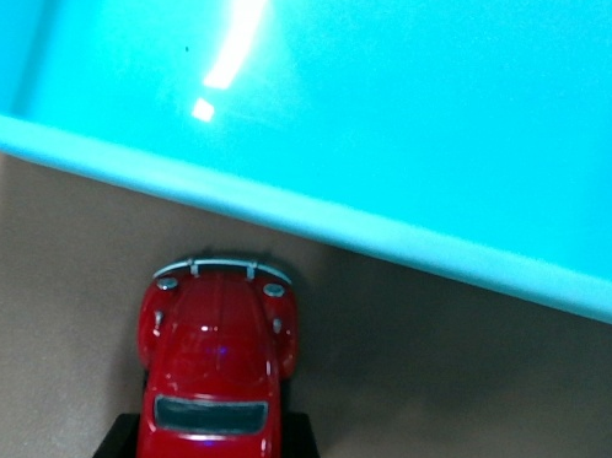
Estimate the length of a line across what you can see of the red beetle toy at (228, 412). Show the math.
True size ≈ 3.5 cm
Edge pixels: (141, 408), (282, 415)
Size in the image = √((282 - 141)² + (415 - 408)²) = 141 px
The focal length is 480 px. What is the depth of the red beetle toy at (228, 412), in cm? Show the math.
Distance = focal length × true size / size in the image = 480 × 3.5 / 141 = 11.9 cm
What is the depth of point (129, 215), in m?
0.157
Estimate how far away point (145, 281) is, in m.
0.157
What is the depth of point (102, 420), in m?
0.156
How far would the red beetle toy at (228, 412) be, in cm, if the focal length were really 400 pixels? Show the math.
Distance = focal length × true size / size in the image = 400 × 3.5 / 141 = 9.9 cm
